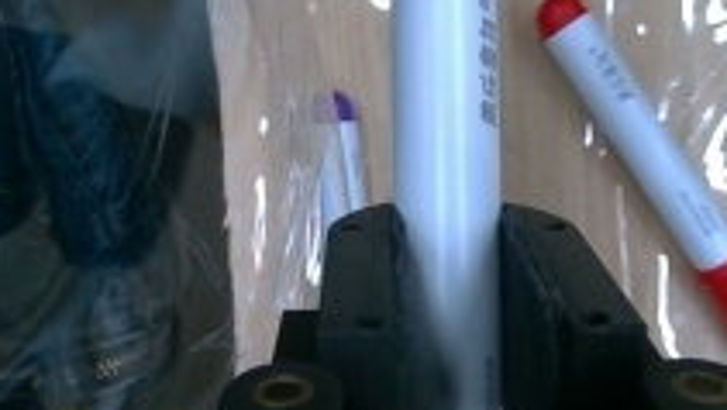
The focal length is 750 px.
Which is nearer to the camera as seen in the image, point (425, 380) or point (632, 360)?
point (632, 360)

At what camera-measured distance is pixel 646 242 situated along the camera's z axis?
0.739ft

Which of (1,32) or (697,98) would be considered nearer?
(697,98)

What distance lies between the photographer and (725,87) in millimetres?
223

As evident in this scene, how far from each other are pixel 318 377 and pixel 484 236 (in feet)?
0.134

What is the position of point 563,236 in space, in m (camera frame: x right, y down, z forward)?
(0.026, 0.004, 0.097)

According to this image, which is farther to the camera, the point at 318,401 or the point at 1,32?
the point at 1,32

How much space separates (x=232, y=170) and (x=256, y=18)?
46mm

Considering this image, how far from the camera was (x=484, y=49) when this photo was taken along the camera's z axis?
0.112 meters

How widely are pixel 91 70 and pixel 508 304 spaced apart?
8.47 inches

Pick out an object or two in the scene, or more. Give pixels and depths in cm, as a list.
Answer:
- orange-capped marker (446, 146): 10.6 cm

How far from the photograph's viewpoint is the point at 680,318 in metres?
0.225

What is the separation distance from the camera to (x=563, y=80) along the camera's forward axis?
0.225 meters

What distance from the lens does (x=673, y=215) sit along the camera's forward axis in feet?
0.700

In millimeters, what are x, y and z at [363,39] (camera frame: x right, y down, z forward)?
(0, -50, 227)

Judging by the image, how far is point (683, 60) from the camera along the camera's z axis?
0.732 ft

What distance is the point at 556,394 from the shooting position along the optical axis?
0.077 meters
